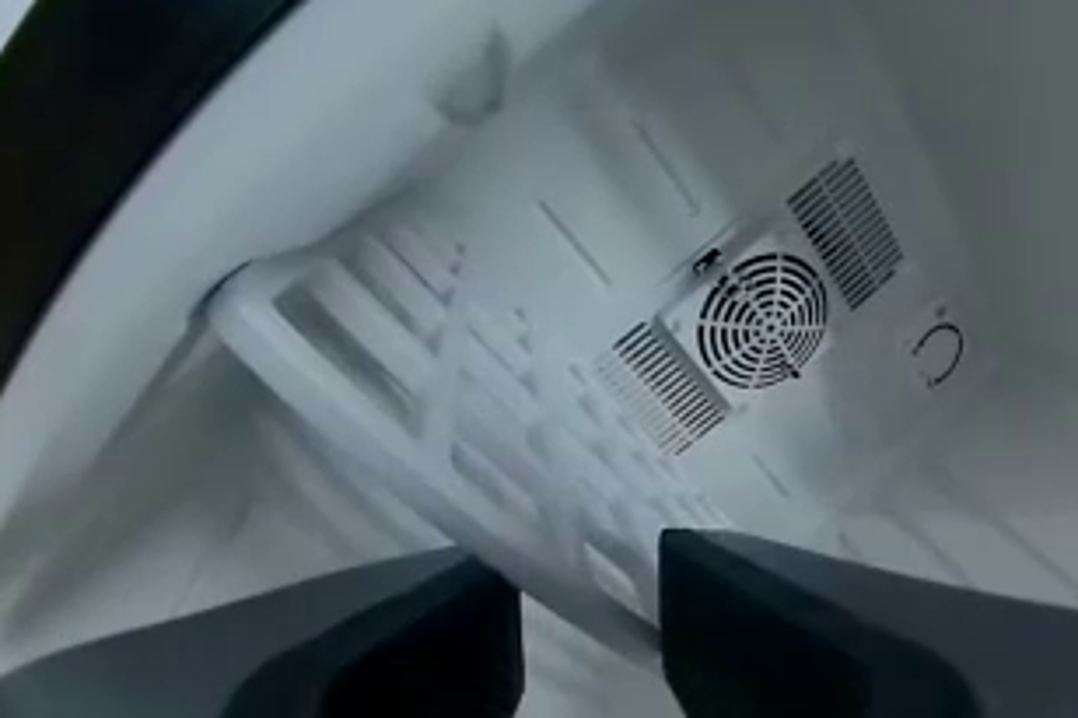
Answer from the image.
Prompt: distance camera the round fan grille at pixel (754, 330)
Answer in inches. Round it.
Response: ~12 inches

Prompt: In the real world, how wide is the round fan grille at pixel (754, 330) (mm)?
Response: ~86 millimetres

